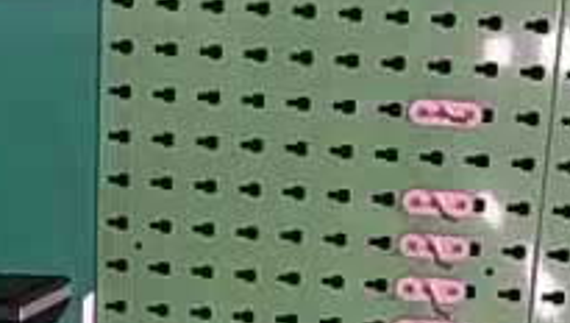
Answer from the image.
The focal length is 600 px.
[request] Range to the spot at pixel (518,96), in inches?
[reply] 24.3 inches.
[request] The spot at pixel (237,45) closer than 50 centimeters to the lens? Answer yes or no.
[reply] No.
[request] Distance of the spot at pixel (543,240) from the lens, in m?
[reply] 0.644 meters.
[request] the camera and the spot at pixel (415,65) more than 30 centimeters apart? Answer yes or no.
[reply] Yes.
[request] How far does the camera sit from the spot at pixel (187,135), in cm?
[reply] 67.1 centimeters.
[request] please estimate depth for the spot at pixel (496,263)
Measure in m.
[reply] 0.656 meters.
